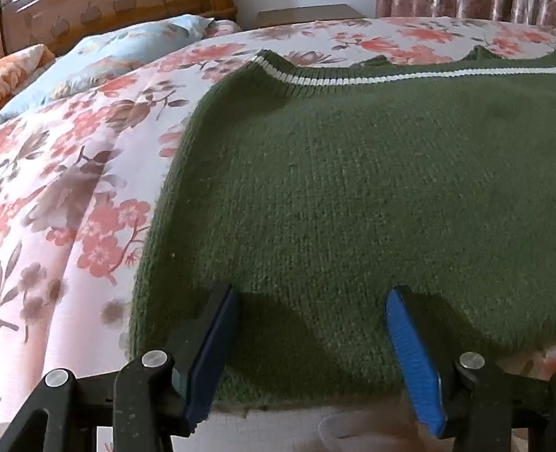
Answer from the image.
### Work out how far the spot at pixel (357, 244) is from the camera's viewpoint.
roughly 135 millimetres

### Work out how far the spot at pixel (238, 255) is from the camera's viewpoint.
roughly 137 millimetres

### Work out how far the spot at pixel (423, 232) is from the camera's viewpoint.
roughly 133 millimetres

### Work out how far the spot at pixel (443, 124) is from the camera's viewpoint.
roughly 173 millimetres

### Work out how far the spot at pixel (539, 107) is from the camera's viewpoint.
roughly 175 millimetres

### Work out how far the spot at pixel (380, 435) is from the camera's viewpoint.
roughly 102 millimetres

